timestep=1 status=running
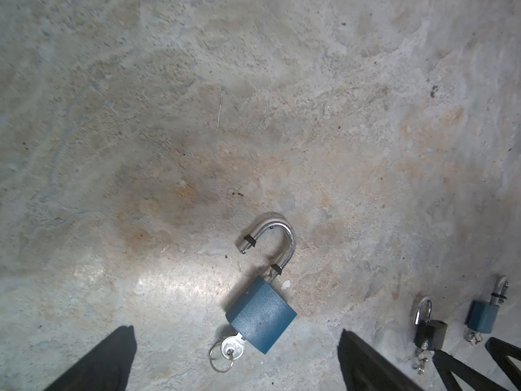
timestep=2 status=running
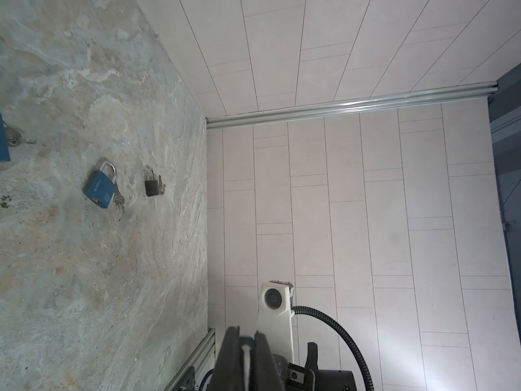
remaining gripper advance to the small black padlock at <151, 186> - 344 millimeters.
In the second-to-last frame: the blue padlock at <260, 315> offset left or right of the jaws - 19 millimeters right.
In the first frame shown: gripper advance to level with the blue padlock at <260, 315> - 52 millimeters.
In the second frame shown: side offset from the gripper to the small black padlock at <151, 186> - 161 millimeters left.
